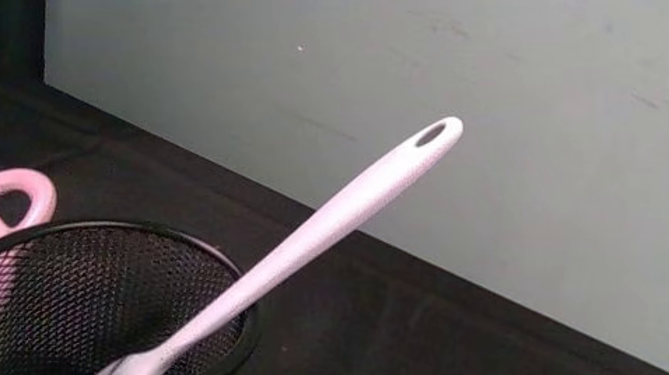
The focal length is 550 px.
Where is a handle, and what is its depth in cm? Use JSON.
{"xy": [407, 163], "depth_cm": 18.1}
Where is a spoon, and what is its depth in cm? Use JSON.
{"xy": [137, 372], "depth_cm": 18.8}
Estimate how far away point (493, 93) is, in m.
0.689
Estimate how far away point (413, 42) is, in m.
0.696
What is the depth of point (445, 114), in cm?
71.8
